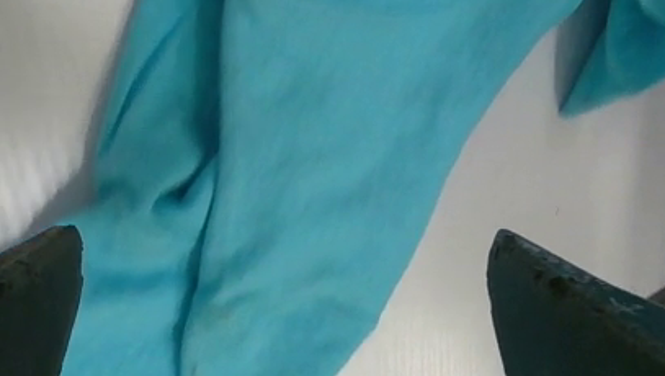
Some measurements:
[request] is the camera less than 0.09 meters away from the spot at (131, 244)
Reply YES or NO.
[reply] NO
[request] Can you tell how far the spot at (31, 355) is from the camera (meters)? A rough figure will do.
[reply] 0.12 meters
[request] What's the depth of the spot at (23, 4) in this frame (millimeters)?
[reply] 176 millimeters
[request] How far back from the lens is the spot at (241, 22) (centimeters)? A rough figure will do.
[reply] 20 centimeters
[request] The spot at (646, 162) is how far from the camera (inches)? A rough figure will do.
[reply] 15 inches
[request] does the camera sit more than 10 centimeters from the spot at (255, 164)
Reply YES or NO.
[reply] YES
